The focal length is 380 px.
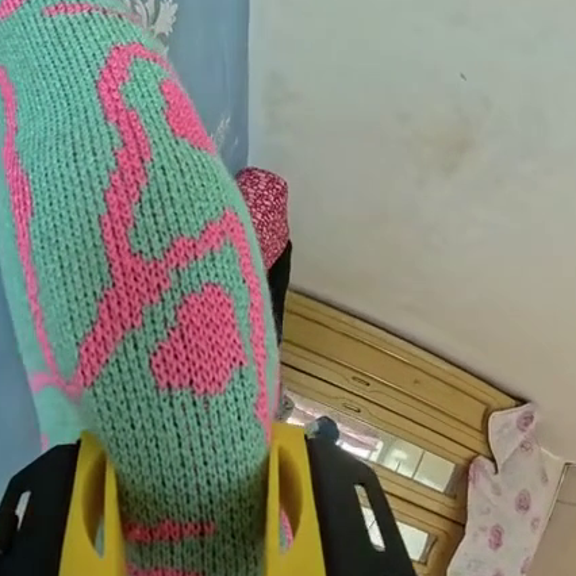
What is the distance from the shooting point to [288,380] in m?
1.615

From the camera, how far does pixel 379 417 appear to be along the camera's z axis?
163.5 centimetres

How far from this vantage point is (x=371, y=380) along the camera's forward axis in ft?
5.546

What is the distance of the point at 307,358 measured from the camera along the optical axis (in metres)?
1.674

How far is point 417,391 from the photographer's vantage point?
1728mm
